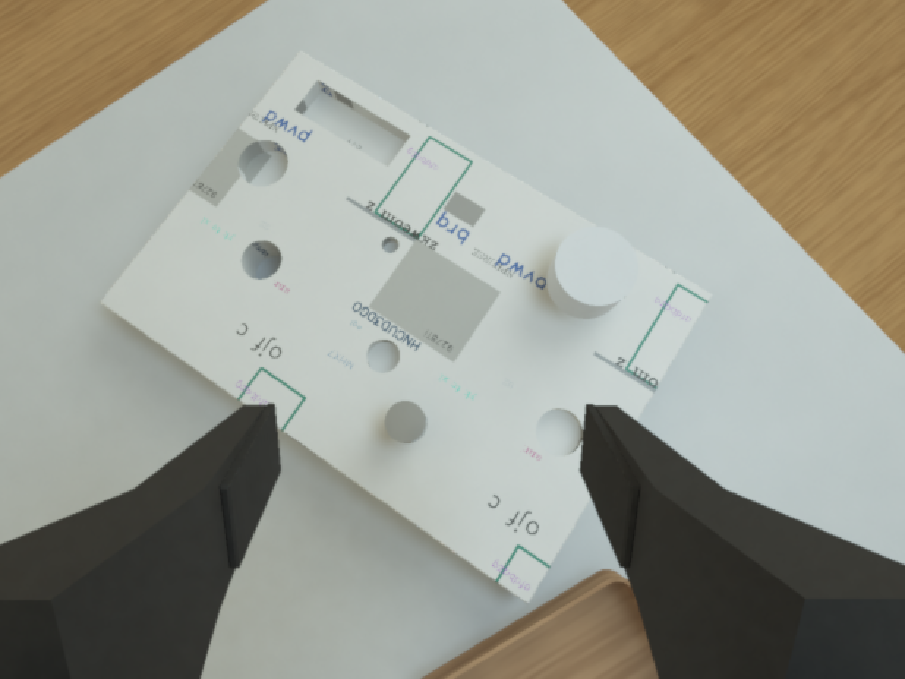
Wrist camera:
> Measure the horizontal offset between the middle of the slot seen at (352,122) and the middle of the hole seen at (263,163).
~0.042 meters
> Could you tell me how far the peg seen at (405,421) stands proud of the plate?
~0.014 meters
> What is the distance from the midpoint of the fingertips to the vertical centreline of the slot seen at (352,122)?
~0.144 meters
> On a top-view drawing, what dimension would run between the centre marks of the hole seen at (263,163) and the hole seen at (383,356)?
~0.100 meters
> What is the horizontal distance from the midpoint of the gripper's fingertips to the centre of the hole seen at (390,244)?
~0.085 meters
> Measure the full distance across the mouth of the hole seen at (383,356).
~0.014 meters
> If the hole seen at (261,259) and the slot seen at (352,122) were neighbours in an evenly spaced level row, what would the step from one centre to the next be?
~0.072 meters
